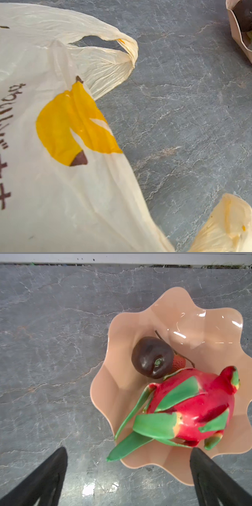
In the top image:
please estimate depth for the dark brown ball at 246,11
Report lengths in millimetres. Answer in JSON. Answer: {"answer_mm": 488}
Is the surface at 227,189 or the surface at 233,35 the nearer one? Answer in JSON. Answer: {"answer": "surface at 227,189"}
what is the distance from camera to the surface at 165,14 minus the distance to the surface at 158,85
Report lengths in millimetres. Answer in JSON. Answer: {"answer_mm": 82}
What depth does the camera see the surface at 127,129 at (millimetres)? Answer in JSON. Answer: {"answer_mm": 349}
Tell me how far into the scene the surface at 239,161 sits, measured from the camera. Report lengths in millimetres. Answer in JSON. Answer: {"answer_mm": 391}
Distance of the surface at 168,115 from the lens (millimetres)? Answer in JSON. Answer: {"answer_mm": 383}
